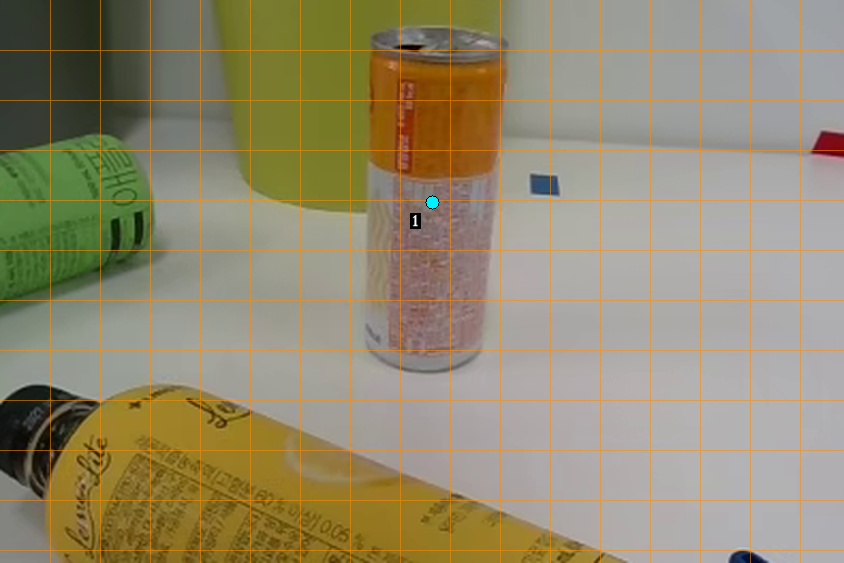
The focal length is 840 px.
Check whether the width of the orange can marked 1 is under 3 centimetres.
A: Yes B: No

B: No

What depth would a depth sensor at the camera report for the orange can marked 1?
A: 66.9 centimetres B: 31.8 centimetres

B: 31.8 centimetres

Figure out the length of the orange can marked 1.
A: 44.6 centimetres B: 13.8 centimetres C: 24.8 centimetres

B: 13.8 centimetres

